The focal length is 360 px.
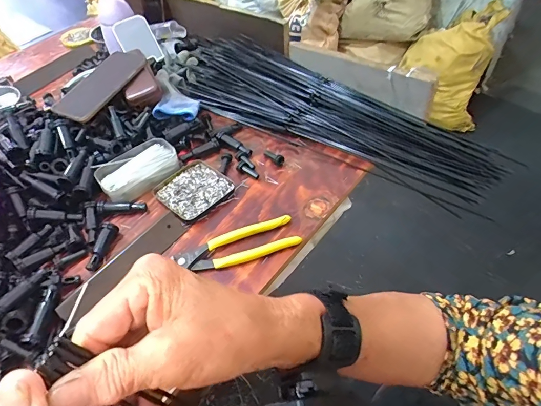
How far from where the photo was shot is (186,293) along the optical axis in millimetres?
195

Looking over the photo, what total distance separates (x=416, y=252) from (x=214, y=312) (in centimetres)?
129.0

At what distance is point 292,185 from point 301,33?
116.4 cm

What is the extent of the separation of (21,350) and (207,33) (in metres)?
0.68

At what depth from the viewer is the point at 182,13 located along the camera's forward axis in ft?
2.60

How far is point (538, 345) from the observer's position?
0.24 meters

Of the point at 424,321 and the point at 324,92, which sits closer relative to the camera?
the point at 424,321

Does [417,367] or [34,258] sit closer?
[417,367]

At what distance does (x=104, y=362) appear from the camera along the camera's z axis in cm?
18.2

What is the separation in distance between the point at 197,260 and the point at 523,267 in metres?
1.30

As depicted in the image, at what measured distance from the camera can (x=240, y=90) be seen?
25.97 inches

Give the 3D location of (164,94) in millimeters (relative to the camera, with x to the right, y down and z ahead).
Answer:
(-184, -188, 625)

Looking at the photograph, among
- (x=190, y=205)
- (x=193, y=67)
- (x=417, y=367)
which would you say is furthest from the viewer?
(x=193, y=67)

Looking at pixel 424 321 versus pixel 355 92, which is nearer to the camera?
pixel 424 321

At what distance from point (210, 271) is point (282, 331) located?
257mm

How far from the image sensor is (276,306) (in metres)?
0.23

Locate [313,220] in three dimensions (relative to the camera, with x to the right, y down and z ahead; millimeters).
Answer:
(60, 24, 508)

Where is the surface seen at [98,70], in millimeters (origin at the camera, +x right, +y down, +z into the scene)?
(-296, -228, 625)

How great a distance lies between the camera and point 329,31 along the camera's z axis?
1464 millimetres

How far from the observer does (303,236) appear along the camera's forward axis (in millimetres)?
490

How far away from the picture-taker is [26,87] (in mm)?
774

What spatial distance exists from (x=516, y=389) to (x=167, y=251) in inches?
15.52

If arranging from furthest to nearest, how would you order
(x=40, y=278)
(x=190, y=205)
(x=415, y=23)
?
(x=415, y=23)
(x=190, y=205)
(x=40, y=278)
